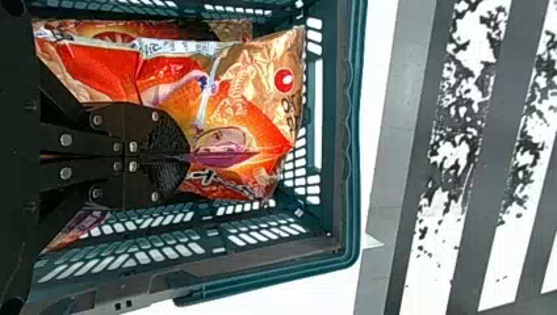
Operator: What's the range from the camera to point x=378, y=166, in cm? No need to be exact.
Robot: 136 cm
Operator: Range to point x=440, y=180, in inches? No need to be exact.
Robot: 61 in
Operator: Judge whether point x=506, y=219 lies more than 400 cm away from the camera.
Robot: no
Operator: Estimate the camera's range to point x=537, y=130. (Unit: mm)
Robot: 1799 mm
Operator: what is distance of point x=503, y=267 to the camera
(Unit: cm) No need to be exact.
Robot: 195 cm
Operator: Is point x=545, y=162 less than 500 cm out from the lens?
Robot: yes
